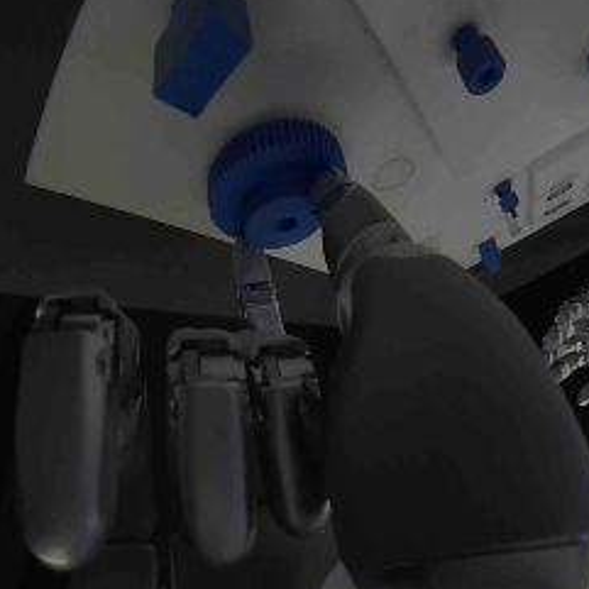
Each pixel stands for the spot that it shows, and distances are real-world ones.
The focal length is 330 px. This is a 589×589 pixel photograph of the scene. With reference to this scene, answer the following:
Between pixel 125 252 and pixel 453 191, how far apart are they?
19.4 centimetres

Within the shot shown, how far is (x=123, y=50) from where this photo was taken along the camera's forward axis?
7.3 cm

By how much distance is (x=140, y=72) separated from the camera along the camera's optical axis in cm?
8.1

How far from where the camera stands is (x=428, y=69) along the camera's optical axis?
3.40 inches

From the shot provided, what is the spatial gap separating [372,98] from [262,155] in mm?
45

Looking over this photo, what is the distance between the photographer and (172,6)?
0.067 metres

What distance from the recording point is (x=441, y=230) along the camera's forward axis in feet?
0.786

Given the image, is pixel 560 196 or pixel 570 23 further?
pixel 560 196

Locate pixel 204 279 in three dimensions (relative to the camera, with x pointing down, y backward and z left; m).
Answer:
(-0.008, -0.211, 0.059)

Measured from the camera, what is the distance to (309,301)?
30.7cm

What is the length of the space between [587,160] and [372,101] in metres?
0.187

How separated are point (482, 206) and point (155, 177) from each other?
0.725 feet

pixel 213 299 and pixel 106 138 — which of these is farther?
pixel 213 299

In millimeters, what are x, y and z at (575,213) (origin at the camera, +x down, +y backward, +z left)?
(-77, -290, -324)

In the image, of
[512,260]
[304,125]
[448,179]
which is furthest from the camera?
[512,260]

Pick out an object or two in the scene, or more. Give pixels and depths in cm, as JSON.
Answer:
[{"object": "blue block", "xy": [201, 37], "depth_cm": 5.4}, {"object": "wheel", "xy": [274, 179], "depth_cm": 11.6}]

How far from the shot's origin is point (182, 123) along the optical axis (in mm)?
101

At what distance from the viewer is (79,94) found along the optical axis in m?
0.079
